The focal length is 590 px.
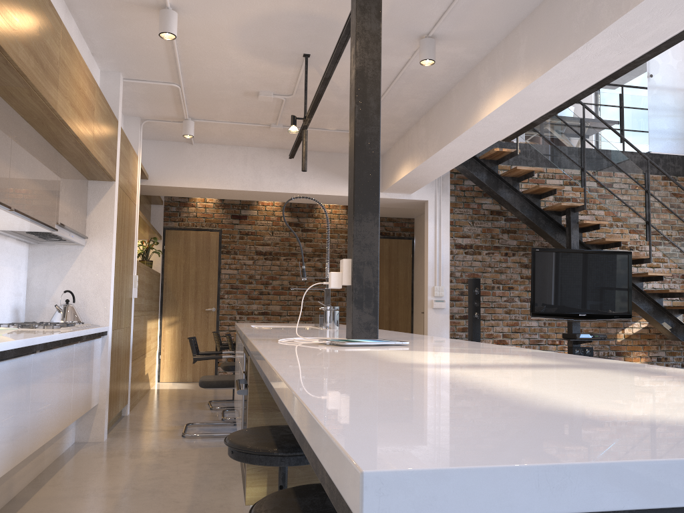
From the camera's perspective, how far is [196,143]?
6662mm

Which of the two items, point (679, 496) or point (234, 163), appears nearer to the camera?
point (679, 496)

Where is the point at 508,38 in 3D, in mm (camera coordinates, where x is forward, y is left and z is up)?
(3943, -1110, 1513)

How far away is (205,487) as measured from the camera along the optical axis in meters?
3.37

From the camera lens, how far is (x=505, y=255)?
7.30 m

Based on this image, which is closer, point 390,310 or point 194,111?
point 194,111

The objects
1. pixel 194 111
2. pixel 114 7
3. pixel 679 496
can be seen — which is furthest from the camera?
pixel 194 111

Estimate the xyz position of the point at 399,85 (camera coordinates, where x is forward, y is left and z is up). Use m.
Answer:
(4.86, -0.47, 1.48)

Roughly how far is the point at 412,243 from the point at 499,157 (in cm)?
251

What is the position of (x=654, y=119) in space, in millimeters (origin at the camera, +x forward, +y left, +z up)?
(7784, -4104, 1924)

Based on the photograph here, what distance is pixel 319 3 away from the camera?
3.58 meters

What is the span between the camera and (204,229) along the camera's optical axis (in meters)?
8.33

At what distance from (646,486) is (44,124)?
344 cm

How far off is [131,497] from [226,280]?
5.30 meters

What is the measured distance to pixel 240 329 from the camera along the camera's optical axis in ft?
10.2

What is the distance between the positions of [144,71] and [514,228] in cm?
468

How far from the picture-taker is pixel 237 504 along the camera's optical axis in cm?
308

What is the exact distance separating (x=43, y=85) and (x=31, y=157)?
618 millimetres

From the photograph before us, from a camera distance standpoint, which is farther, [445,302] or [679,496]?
[445,302]

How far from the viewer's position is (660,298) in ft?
23.2

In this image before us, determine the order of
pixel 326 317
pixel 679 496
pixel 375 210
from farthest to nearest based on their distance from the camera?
pixel 326 317, pixel 375 210, pixel 679 496

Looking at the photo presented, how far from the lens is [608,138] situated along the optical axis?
781cm

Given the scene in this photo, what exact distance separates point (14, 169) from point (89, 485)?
1.79 m
